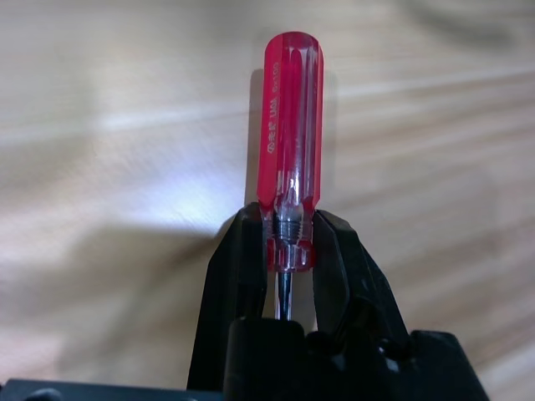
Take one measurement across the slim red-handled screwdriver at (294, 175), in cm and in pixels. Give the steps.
Actual span ~ 2.1 cm
Edge pixels: (259, 174), (320, 176)
Apparent span = sqrt((320 - 259)**2 + (176 - 174)**2) = 61 px
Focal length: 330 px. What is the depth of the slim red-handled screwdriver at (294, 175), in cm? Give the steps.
Distance from the camera = focal length * actual span / apparent span = 330 * 2.1 / 61 = 11.4 cm
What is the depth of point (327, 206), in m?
0.131
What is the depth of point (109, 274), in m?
0.111
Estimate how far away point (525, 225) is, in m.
0.148
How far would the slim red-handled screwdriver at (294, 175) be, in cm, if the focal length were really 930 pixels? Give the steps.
Distance from the camera = focal length * actual span / apparent span = 930 * 2.1 / 61 = 32.0 cm
